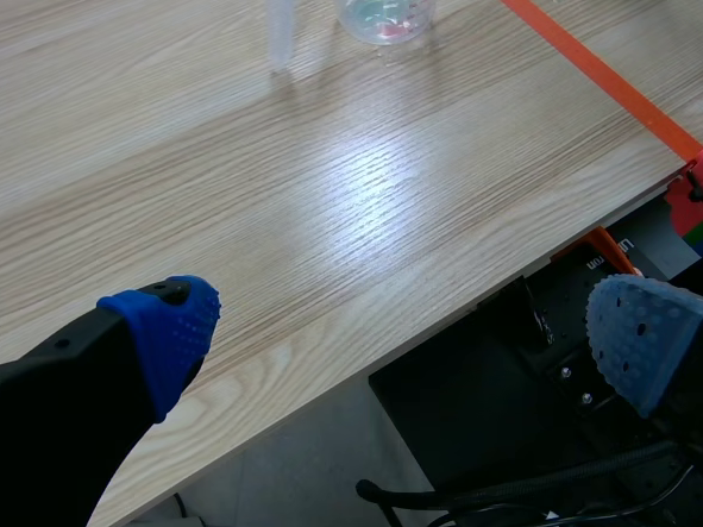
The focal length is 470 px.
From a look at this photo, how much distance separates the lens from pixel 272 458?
2.940 ft

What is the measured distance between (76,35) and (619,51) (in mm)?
413

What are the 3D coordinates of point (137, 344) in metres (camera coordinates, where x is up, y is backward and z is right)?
(-0.014, -0.084, -0.038)

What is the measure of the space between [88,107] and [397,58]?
224mm

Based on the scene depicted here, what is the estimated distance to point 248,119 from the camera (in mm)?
326

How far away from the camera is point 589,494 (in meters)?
0.397

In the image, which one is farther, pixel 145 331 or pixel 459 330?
pixel 459 330

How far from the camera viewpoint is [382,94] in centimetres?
33.2

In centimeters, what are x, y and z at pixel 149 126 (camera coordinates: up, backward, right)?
(9.4, -32.8, -13.9)

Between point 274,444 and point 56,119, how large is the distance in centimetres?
73.4

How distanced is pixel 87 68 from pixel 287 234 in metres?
0.214

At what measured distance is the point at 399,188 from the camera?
0.297 meters

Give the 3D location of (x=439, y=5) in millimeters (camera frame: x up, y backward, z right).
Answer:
(204, -371, 70)

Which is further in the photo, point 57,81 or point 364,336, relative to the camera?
point 57,81

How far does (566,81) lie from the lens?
1.090 ft

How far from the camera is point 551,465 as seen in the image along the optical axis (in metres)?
0.426

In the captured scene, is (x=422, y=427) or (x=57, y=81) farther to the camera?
(x=422, y=427)

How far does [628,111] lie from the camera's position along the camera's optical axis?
319mm

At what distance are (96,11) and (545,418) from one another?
1.739ft

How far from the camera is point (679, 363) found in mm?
89

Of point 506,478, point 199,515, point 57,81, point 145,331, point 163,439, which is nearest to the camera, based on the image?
point 145,331

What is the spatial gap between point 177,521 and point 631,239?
839 millimetres

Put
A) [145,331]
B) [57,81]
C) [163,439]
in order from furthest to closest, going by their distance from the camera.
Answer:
[57,81] → [163,439] → [145,331]
